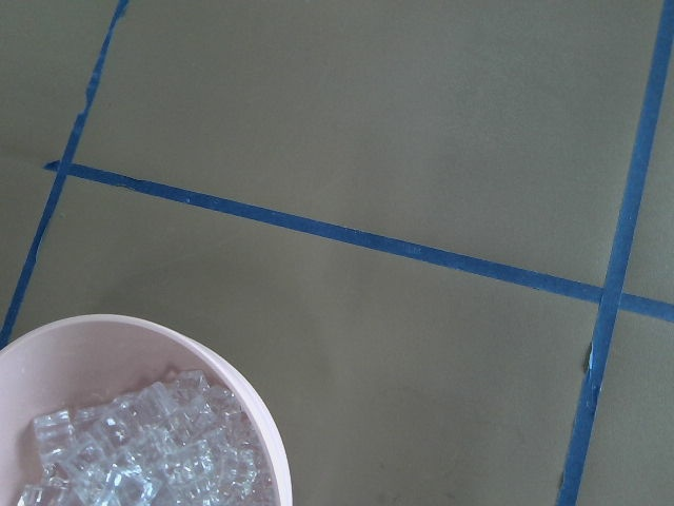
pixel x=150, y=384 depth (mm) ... 322
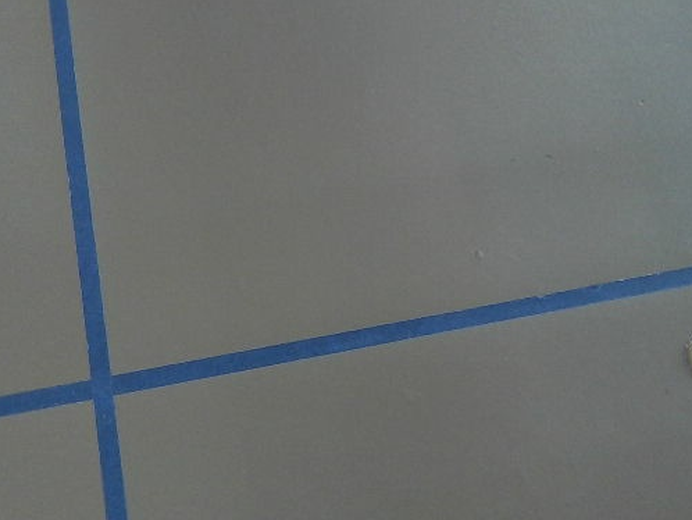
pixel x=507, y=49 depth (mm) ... 377
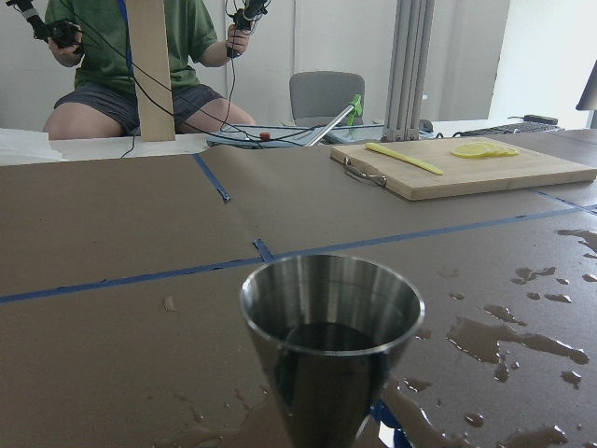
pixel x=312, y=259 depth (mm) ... 135
